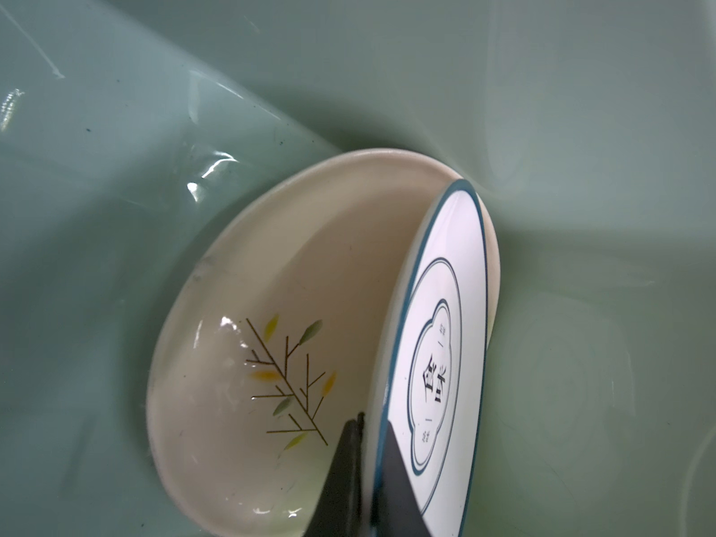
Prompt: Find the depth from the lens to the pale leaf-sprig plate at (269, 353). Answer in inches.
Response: 5.6 in

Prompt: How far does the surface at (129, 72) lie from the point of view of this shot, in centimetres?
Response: 11.4 cm

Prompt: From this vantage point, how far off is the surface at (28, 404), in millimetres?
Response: 113 mm

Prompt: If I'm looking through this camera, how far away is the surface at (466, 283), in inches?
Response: 6.4 in

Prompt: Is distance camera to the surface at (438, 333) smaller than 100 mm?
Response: no

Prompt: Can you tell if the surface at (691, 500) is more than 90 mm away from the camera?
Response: yes

